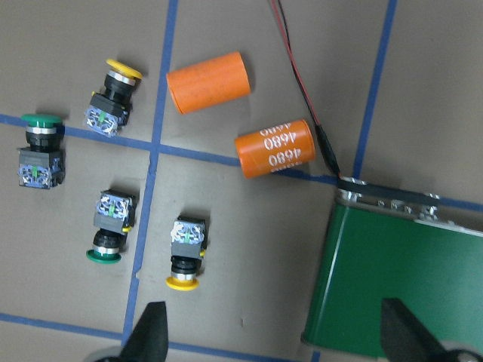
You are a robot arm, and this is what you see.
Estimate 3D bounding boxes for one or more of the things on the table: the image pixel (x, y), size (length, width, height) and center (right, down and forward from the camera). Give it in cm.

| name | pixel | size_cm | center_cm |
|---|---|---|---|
| green push button switch | [33, 120] | [3.3, 1.4, 3.6] | [-21.4, -6.6, 38.3] |
| green push button switch | [93, 255] | [3.5, 0.8, 3.8] | [-15.7, 8.4, 40.4] |

